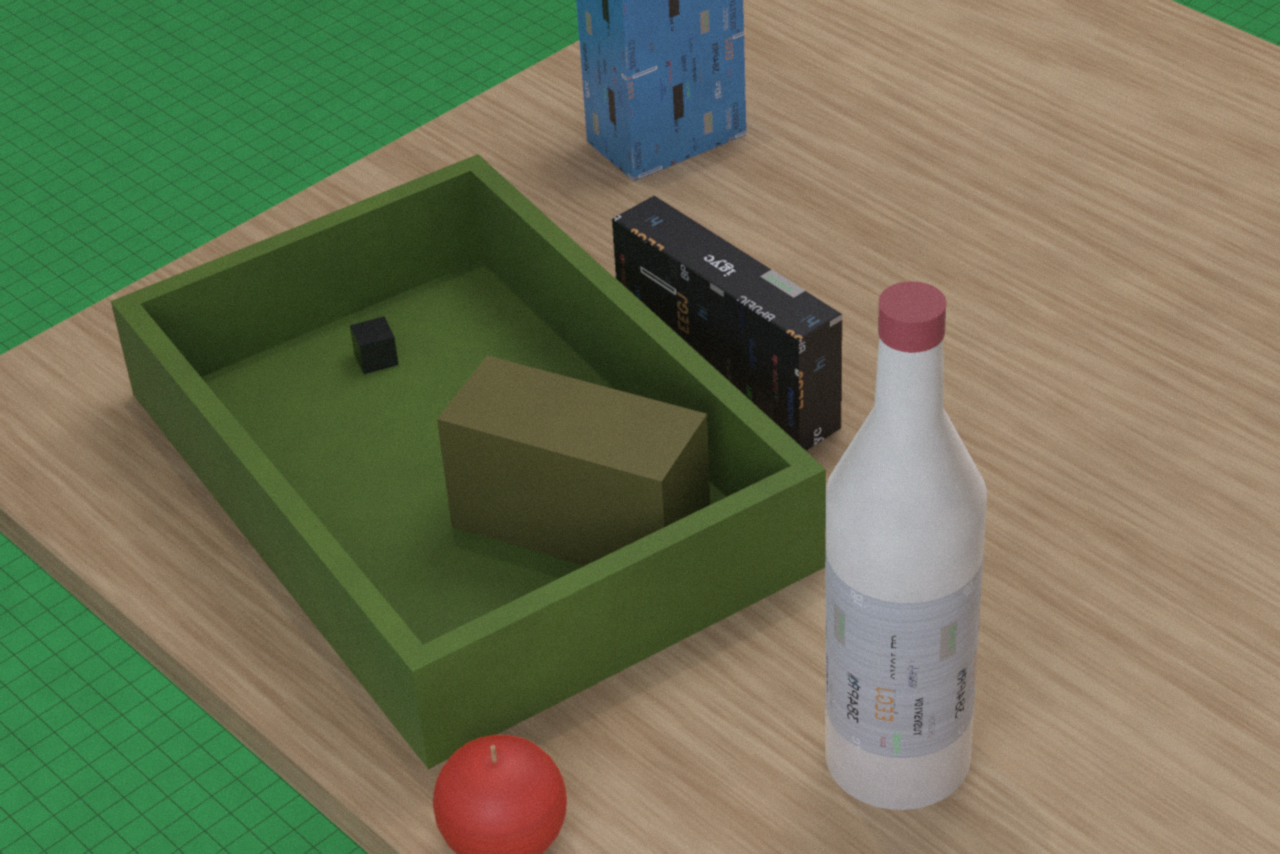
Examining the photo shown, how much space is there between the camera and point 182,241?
10.178 ft

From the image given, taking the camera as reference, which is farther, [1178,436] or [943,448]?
[1178,436]

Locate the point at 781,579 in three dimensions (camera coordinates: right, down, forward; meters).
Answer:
(0.080, 0.086, 1.364)

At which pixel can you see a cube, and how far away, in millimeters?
[374,345], 1516 millimeters

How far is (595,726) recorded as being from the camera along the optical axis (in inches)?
51.11

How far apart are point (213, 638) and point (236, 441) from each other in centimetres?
11.2

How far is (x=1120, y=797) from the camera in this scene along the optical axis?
1244 mm

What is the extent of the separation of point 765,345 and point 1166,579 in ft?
0.88

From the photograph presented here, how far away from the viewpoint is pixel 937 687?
1.19 m

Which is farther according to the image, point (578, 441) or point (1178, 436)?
point (1178, 436)

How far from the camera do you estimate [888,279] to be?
5.183ft

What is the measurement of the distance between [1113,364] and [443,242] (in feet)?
1.44

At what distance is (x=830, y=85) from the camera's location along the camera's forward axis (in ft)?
5.76

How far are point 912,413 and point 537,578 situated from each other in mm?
349

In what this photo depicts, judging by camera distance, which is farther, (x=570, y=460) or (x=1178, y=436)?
(x=1178, y=436)

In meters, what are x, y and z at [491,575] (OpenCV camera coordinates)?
(-0.085, 0.085, 1.385)

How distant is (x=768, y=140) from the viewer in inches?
67.19

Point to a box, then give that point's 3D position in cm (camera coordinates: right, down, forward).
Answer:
(736,316), at (5.7, -6.5, 143.5)

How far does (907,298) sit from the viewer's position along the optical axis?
107.8 cm
